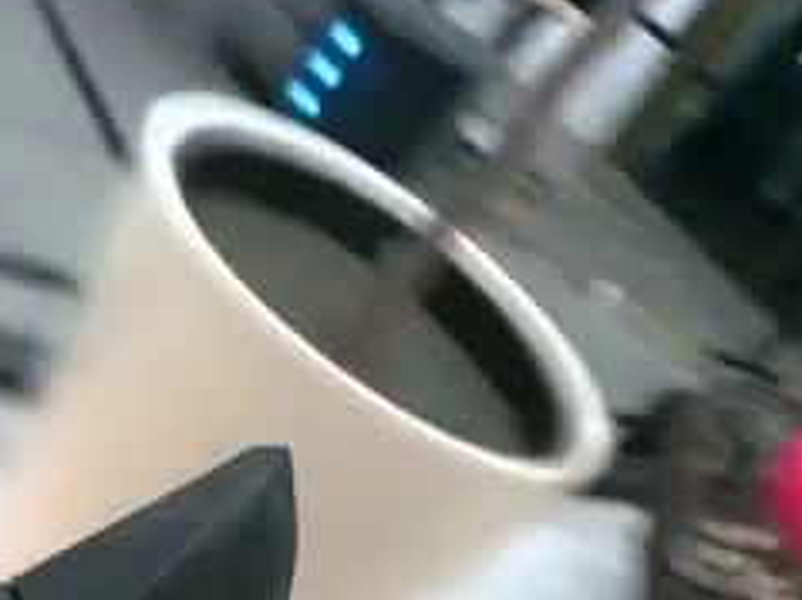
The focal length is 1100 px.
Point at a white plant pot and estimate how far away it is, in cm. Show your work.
Pixel: (190, 379)
Endpoints: (83, 314), (516, 525)
Apparent size = √((516 - 83)² + (525 - 314)²) = 482 px
True size ≈ 10.7 cm
Depth = focal length · true size / apparent size = 1100 · 10.7 / 482 = 24.4 cm
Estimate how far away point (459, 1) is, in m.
3.633
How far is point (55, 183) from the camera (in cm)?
222.2
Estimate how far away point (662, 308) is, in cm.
455.4
